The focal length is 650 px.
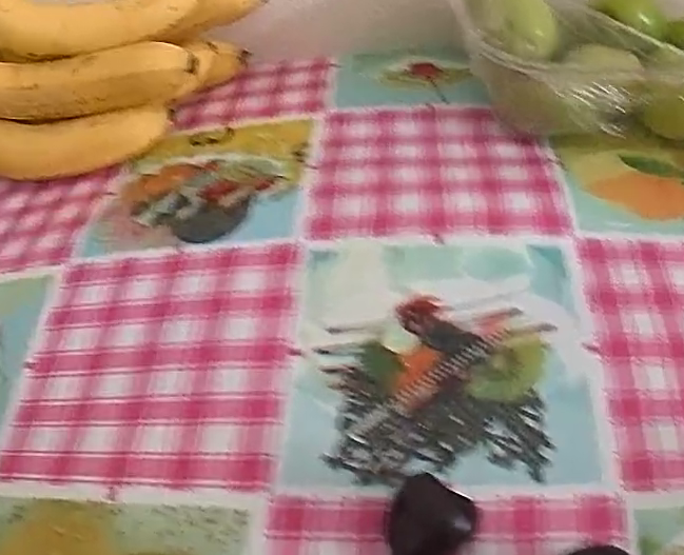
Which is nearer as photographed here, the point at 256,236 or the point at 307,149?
the point at 256,236

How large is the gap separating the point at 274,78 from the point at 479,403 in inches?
11.45

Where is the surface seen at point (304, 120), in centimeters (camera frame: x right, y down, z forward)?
(-2.2, -9.7, 38.9)

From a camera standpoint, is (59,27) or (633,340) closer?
(633,340)

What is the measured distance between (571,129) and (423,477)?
223 mm

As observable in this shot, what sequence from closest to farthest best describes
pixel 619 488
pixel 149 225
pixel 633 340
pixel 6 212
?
1. pixel 619 488
2. pixel 633 340
3. pixel 149 225
4. pixel 6 212

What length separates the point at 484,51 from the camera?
12.41 inches

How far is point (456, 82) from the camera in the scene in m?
0.402

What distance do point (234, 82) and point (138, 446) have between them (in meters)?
0.288

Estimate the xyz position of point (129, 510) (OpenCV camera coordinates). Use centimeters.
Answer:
(-7.9, 8.4, 21.7)

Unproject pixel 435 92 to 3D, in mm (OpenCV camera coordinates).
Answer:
(59, -119, 395)

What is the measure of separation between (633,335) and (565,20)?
0.659 feet

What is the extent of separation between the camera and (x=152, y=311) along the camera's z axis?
28.7 centimetres

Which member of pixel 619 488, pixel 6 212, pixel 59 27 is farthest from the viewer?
pixel 6 212

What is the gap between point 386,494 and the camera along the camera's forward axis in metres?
0.211

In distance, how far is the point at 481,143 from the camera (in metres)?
0.349

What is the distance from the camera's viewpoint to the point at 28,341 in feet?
0.940

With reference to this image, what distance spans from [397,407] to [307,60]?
29.9cm

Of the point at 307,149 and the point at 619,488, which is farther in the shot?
the point at 307,149

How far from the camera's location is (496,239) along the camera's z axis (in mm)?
289

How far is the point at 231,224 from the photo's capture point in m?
0.318

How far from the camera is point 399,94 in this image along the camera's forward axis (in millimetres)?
397

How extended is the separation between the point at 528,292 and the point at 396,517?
0.401 ft
